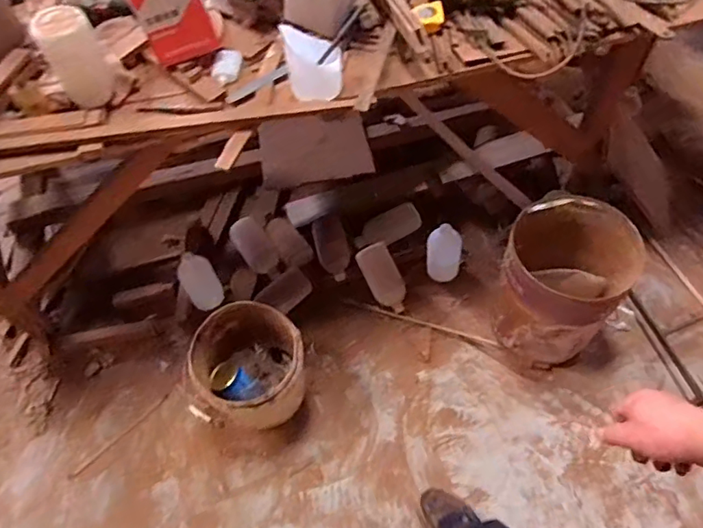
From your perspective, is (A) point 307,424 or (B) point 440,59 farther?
(A) point 307,424

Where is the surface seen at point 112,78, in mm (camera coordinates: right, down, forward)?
(-459, -356, 1024)

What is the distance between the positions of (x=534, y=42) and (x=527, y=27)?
0.04 meters

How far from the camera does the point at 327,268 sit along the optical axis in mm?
1560

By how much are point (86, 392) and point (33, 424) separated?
145 millimetres

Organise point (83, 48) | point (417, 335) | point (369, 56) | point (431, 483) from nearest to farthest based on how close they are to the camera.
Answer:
point (83, 48) < point (369, 56) < point (431, 483) < point (417, 335)

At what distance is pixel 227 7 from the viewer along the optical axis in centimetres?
113.2

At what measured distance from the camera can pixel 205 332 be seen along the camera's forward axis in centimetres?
135.4

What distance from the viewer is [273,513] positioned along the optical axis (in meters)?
1.27

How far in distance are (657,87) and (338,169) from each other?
4.124 ft

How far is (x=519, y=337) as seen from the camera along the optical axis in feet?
4.64

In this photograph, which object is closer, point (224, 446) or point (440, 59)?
point (440, 59)

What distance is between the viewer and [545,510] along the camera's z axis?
122.8cm

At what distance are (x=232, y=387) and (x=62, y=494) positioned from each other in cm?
49.2

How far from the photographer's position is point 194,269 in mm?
1509

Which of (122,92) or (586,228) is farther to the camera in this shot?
(586,228)

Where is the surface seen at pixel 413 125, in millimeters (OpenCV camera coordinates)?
(193, -430, 1662)

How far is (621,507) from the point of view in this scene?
1.22 m

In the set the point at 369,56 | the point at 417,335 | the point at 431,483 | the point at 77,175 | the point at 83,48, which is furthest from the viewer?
the point at 77,175

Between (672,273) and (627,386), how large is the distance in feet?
1.23

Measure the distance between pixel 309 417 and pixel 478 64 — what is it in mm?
942

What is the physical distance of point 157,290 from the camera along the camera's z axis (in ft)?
5.11

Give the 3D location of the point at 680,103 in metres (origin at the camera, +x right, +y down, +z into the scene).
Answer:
(1.166, -0.569, 1.890)
